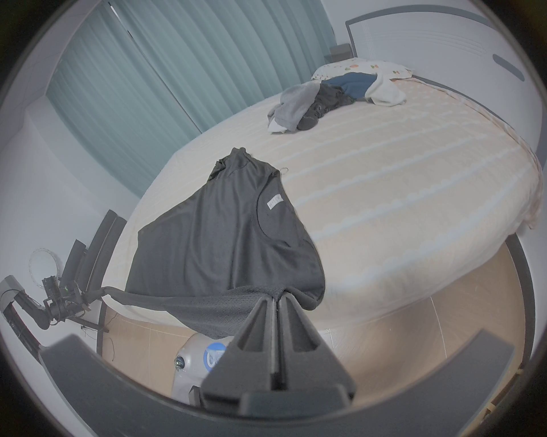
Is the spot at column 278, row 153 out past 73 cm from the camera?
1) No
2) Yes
1
